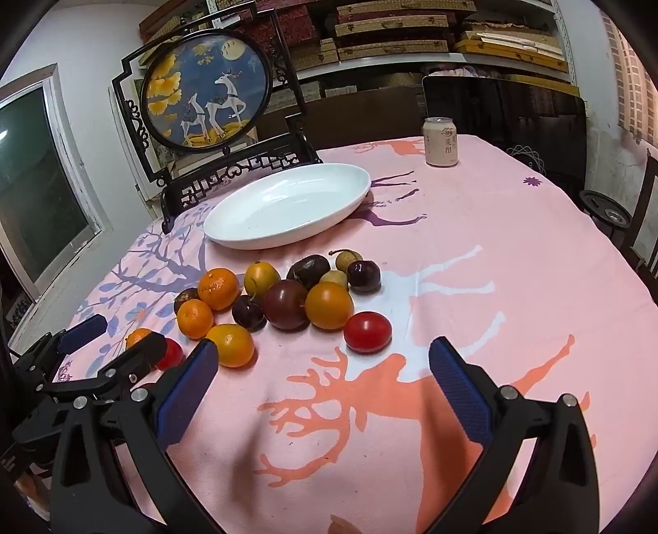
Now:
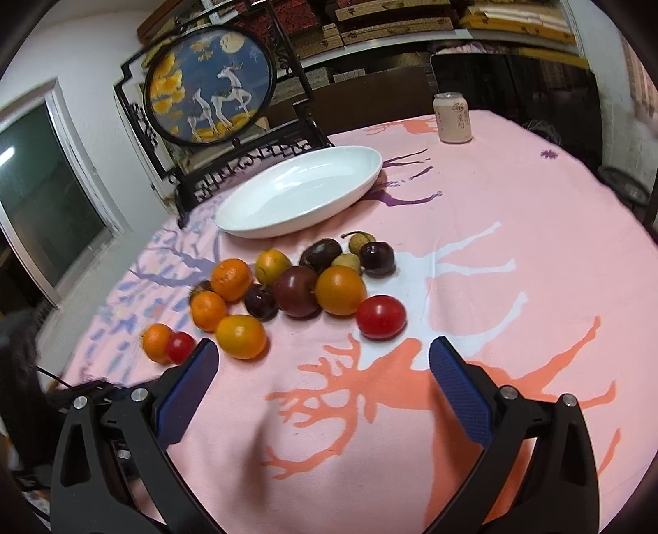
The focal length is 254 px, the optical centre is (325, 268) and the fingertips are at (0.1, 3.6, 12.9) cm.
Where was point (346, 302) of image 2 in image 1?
[334, 317]
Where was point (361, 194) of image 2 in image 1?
[348, 212]
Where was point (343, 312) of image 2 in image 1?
[330, 326]
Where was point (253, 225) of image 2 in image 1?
[242, 236]
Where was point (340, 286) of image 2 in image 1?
[329, 301]
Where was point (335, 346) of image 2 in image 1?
[323, 358]
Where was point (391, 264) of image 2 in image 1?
[377, 282]
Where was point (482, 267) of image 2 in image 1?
[463, 288]
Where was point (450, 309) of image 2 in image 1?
[432, 326]
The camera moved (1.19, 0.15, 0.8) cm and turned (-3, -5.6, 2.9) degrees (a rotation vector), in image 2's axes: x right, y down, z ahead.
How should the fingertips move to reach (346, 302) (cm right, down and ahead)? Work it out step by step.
In image 1: (334, 317)
Lens distortion: small
Without the rotation = (334, 317) rotated by (3, 5.6, -2.9) degrees = (361, 303)
Disparity in x = 361 - 346 = 15 px
Pixels from centre = 361 - 325 = 36 px
Depth = (focal length * move right - pixels from centre * move ahead) / disparity = (254 * 1.19 - 36 * 0.8) / 15 = (302.26 - 28.8) / 15 = 273.46 / 15 = 18.2 cm
Right of the camera = (x - centre x) * depth / focal length = (346 - 325) * 18.2 / 254 = 1.5 cm
Down from the camera = (y - centre y) * depth / focal length = (302 - 268) * 18.2 / 254 = 2.4 cm
From the fingertips = (right, down, depth) - fingertips = (1.5, 2.4, 18.2) - (0.1, 3.6, 12.9) = (1.4, -1.2, 5.3) cm
Between the fingers? no
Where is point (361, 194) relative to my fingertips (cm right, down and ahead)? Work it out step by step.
In image 1: (348, 212)
Lens distortion: too large to triangulate
Depth by eye ~ 27.6 cm
Right of the camera ~ 4.0 cm
Down from the camera ~ -8.4 cm
From the fingertips = (right, down, depth) - fingertips = (4.0, -8.4, 27.6) - (0.1, 3.6, 12.9) = (3.9, -12.0, 14.7) cm
Between the fingers? no
